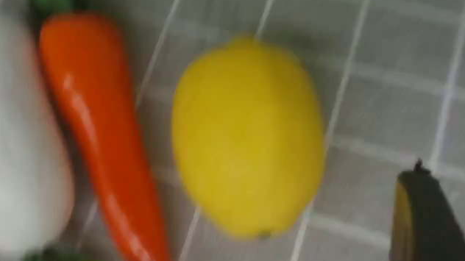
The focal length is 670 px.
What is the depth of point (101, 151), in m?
0.299
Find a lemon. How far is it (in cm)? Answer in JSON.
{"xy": [247, 129], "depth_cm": 26.5}
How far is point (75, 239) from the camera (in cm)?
31.5
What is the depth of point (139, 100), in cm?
34.1
